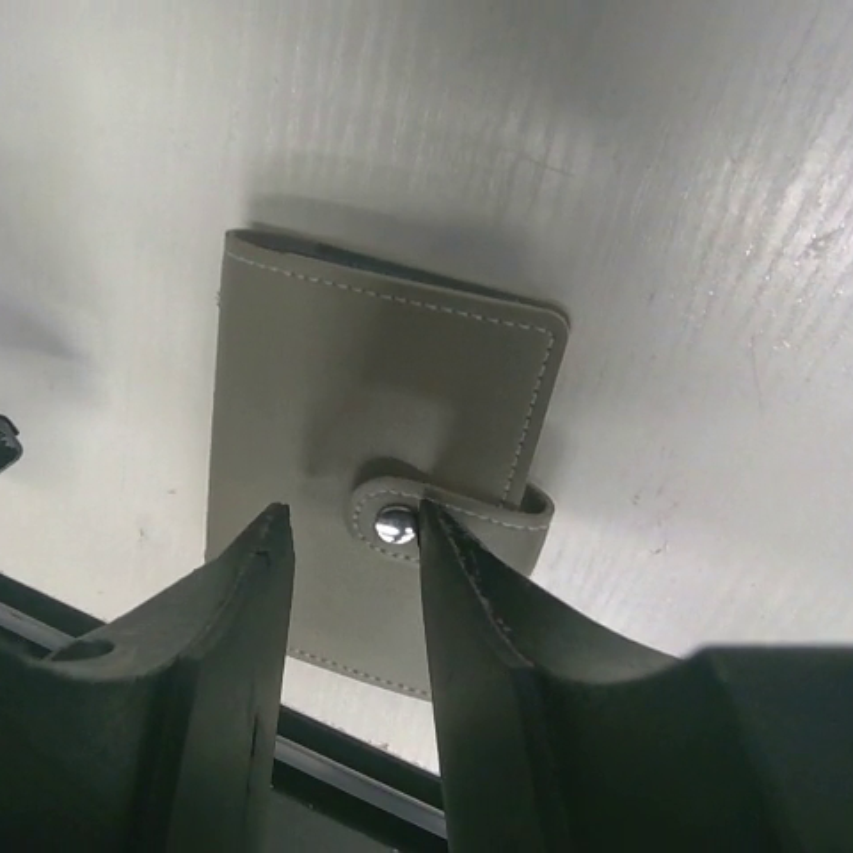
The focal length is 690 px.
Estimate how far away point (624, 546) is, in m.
0.165
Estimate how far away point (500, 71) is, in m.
0.135
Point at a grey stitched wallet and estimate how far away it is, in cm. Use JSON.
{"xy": [361, 374], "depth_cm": 14.7}
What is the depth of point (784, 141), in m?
0.126
